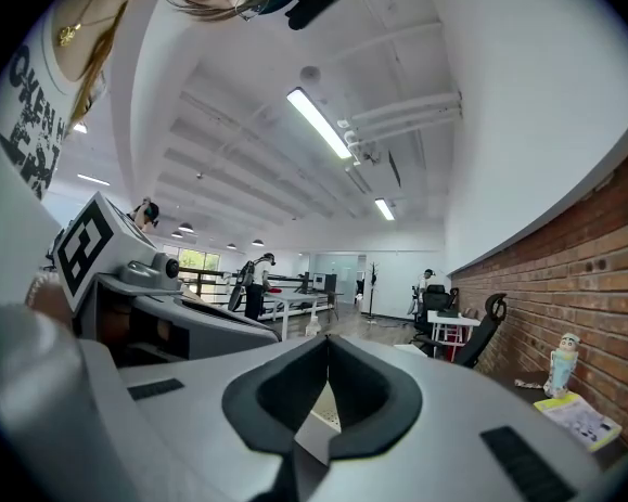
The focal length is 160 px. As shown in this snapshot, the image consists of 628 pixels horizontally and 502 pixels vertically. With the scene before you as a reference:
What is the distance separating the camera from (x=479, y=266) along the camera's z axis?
4.548ft

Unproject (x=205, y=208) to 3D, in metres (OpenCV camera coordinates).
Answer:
(-4.080, -1.581, 5.514)

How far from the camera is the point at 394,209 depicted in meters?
4.123

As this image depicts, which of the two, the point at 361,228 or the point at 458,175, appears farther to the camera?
the point at 361,228

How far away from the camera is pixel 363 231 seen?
545.0cm

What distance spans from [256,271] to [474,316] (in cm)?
321.8

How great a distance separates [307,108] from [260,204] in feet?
14.710

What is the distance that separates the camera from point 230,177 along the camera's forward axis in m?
4.141

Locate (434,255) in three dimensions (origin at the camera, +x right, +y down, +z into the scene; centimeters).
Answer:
(345.7, 11.5, 398.8)

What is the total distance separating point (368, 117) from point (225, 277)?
3.328 m

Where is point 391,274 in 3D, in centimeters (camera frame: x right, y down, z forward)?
(237.2, 73.9, 467.3)

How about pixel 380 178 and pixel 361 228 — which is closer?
pixel 380 178

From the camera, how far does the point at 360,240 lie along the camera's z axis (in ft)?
17.901

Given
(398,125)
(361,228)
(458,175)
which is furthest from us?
(361,228)

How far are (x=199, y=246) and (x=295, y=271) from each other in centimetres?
397.0

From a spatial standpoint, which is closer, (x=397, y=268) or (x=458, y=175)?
(x=458, y=175)

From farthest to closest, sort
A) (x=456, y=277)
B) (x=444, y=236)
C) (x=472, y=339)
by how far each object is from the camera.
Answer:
(x=444, y=236) → (x=456, y=277) → (x=472, y=339)

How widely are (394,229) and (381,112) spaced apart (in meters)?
4.112

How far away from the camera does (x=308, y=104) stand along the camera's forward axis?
1.444 m

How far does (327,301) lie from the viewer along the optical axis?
5713 mm

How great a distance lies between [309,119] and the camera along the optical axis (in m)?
1.651

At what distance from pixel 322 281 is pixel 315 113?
3.699 meters

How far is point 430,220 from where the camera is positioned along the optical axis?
418.7cm
